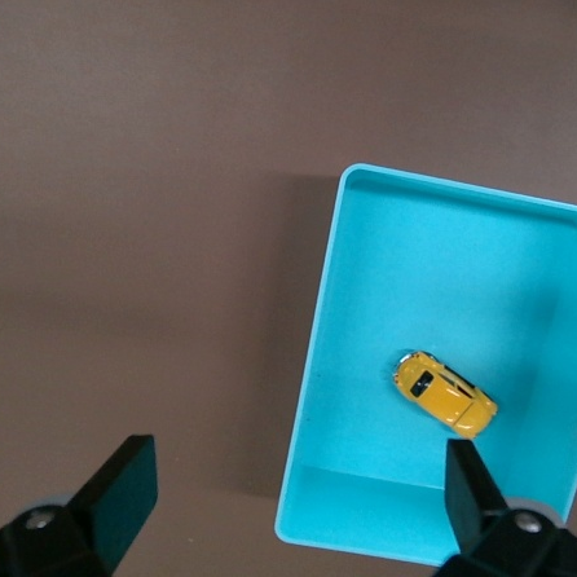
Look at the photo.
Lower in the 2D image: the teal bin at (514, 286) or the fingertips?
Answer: The fingertips are lower in the 2D image.
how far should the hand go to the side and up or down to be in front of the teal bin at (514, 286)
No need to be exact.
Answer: Move the gripper 182 millimeters right and 6 millimeters up.
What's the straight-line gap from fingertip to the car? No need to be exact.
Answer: Close to 317 millimeters.
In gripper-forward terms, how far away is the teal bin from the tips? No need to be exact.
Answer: About 317 millimeters along the axis.
